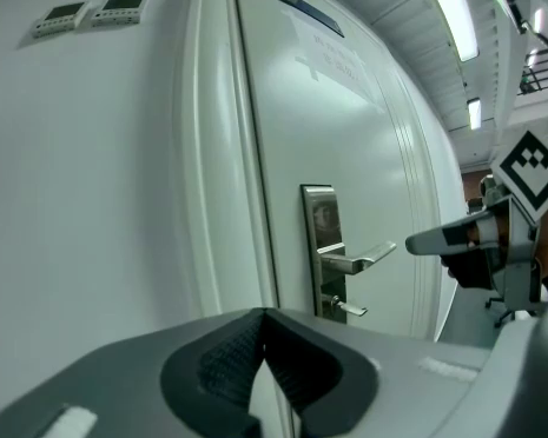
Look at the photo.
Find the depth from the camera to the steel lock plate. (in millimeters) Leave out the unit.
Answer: 260
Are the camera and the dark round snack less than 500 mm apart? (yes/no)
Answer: not in frame
